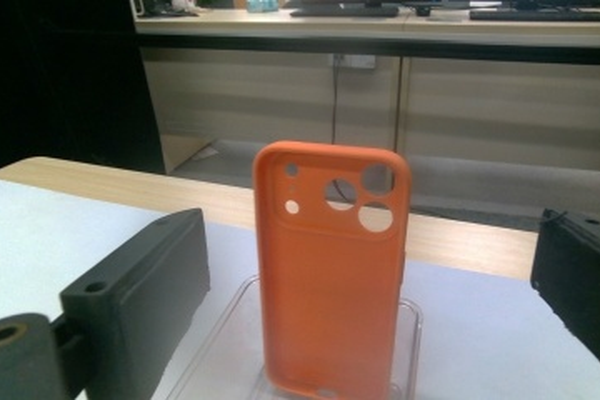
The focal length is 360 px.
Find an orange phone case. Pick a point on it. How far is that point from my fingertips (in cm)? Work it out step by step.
Where the fingertips would meet: pixel (366, 220), depth ≈ 11.2 cm
Orange phone case: pixel (332, 255), depth ≈ 18.7 cm
Forward = object depth - fingertip depth = 18.7 - 11.2 = 7.5 cm
Right of the fingertips ≈ -1.2 cm
Down from the fingertips ≈ 2.3 cm
Distance = sqrt(forward^2 + right^2 + down^2) = sqrt(7.5^2 + (-1.2)^2 + 2.3^2) = 7.9 cm
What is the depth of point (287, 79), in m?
1.41
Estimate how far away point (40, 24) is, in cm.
108.2
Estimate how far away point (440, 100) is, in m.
1.33
